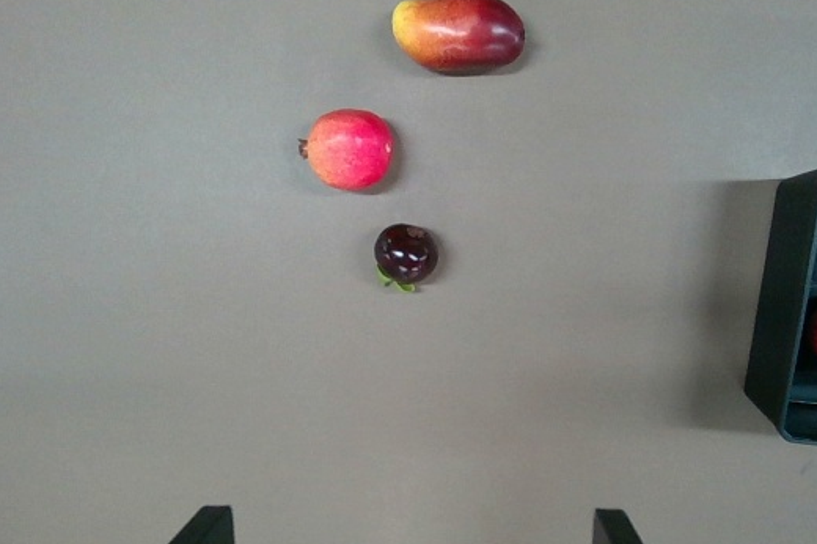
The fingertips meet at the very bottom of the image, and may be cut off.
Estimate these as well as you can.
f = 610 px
Query: which way in the cam pic up or down so the jaws face the small dark round fruit seen at column 406, row 252
Reply in plain English.
Result: I'd say up.
Query: For the next grasp on the small dark round fruit seen at column 406, row 252, shift left or shift right? Reply in plain English.
Result: It's left for the small dark round fruit seen at column 406, row 252.
Query: Guess how far the small dark round fruit seen at column 406, row 252 is from the lens. Give it in cm. Reply in plain English.
Result: The camera is 57.1 centimetres from the small dark round fruit seen at column 406, row 252.
